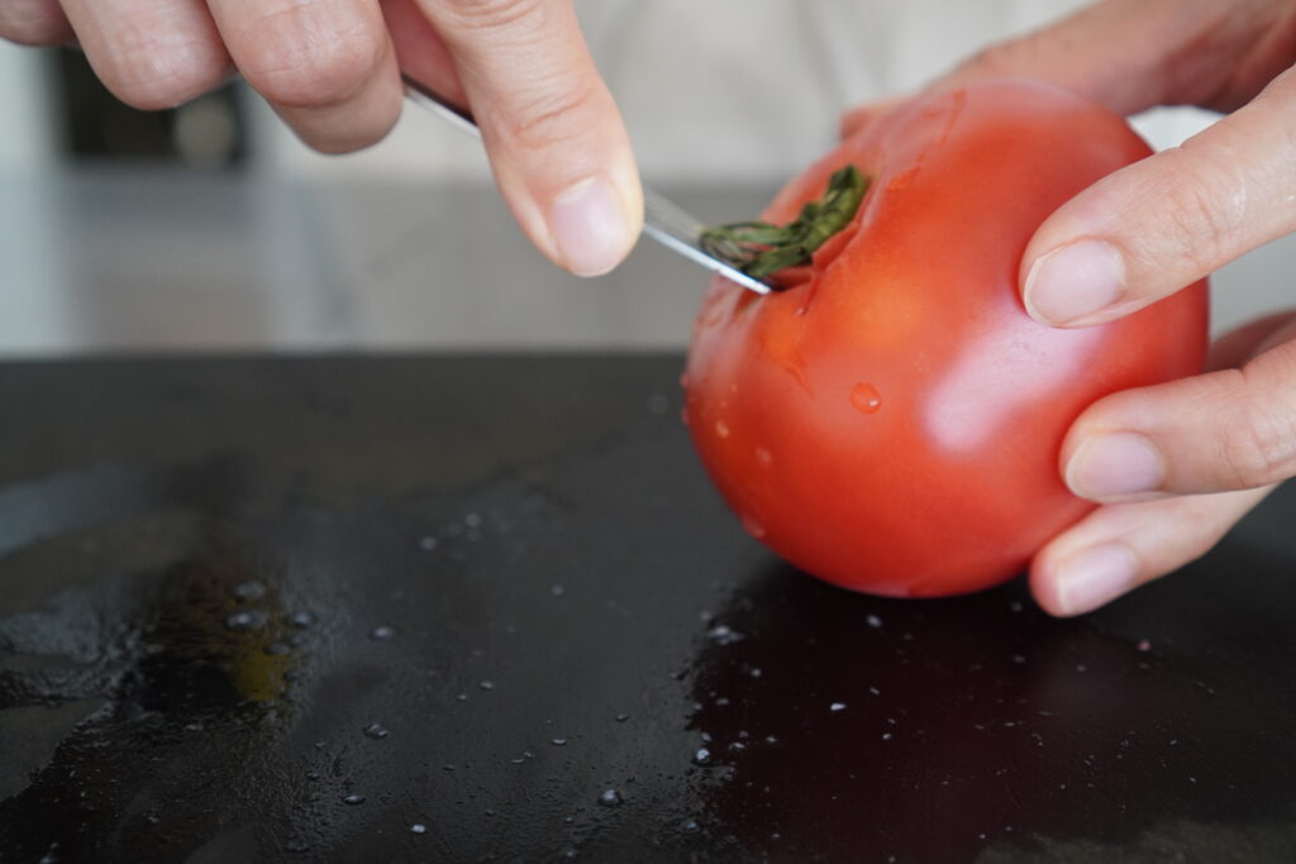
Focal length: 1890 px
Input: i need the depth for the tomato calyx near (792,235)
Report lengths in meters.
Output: roughly 0.287 m
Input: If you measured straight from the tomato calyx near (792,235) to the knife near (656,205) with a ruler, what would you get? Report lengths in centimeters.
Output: roughly 2.1 cm
